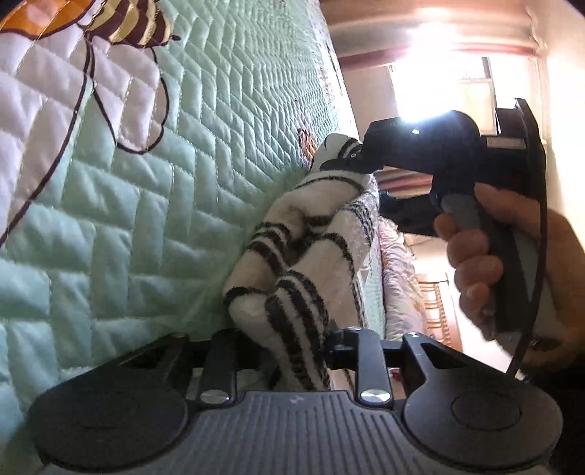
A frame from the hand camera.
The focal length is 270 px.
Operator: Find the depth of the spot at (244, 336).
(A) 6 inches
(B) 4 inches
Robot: B
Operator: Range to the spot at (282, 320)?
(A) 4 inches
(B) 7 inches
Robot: A
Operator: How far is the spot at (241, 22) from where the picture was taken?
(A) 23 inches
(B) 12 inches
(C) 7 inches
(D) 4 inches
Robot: C
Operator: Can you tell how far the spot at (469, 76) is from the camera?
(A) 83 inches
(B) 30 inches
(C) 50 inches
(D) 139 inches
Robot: A
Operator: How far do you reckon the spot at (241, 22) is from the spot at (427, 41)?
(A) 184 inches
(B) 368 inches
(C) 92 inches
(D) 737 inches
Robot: C
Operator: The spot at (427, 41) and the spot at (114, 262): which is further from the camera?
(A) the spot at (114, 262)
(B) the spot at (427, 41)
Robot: B
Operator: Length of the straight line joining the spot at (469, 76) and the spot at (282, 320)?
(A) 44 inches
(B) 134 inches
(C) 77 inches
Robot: B
